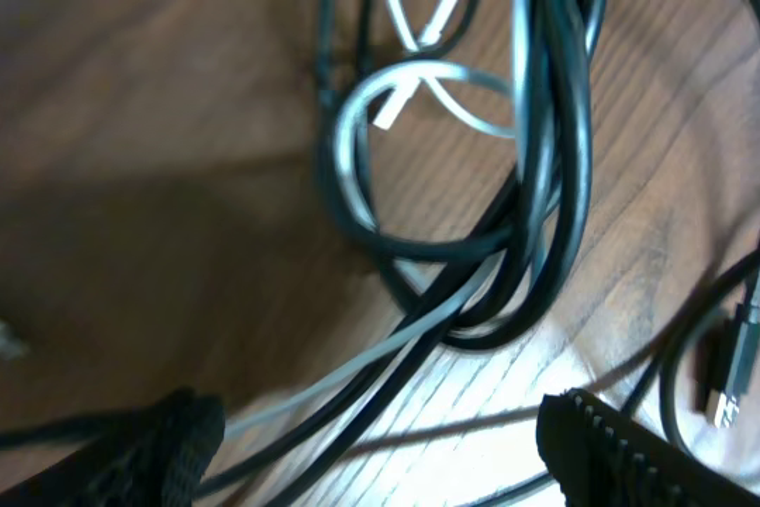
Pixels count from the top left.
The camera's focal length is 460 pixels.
How far sideways must you move the gripper to be aligned with the black USB plug @ (x=738, y=345)?
A: 5.1 inches left
B: 5.1 inches right
Answer:
B
Determine the axial distance between the fingertips and the black USB plug @ (x=738, y=345).
A: 2.5 inches
B: 1.5 inches
Answer:
A
